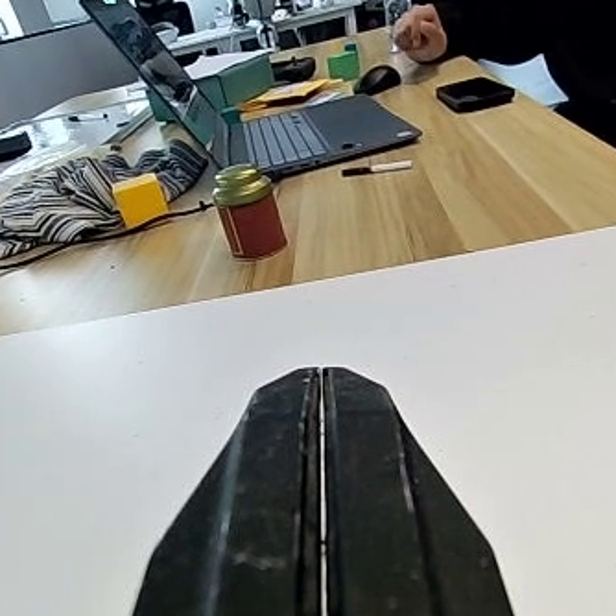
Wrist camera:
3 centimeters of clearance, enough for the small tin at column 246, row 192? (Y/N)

N

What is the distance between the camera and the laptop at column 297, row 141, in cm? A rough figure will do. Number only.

76

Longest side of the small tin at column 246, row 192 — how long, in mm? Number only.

81

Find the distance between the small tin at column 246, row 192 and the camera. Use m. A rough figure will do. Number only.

0.47

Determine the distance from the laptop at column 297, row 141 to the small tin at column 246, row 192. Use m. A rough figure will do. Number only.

0.33

